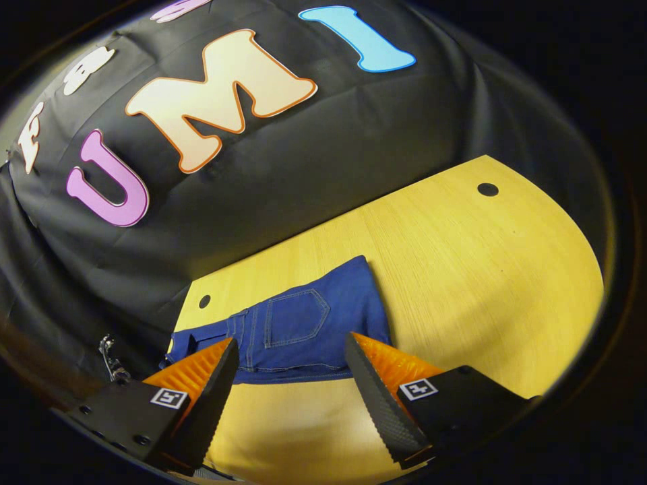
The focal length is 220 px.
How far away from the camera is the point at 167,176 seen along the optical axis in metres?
0.398

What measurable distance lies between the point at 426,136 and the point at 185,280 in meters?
0.897

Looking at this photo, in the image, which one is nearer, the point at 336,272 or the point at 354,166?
the point at 336,272

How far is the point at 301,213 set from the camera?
562 mm

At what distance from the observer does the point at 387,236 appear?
475 millimetres

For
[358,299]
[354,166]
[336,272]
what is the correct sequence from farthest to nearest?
1. [354,166]
2. [336,272]
3. [358,299]

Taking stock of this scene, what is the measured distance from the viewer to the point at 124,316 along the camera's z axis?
0.607 metres

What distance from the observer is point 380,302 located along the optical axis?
0.329m

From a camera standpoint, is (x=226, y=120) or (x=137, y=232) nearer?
(x=226, y=120)

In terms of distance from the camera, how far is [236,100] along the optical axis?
1.079ft

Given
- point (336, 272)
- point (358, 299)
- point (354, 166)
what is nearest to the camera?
point (358, 299)

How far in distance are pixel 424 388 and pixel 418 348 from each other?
24.7cm

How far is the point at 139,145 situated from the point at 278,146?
1.116ft

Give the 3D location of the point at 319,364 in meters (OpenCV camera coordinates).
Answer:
(0.002, 0.210, 0.284)

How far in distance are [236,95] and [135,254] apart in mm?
606

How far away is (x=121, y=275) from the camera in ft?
1.694

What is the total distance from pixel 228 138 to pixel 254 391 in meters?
0.588

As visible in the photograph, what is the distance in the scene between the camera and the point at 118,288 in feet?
1.770

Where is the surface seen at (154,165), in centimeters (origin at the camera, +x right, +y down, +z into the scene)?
(-38.8, -21.7, 36.7)

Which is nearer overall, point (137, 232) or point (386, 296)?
point (386, 296)

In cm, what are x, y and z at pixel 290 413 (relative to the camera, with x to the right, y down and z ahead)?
(-3.7, 31.4, 24.4)

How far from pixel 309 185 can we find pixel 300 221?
0.122 meters

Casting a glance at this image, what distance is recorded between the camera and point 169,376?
0.235 feet
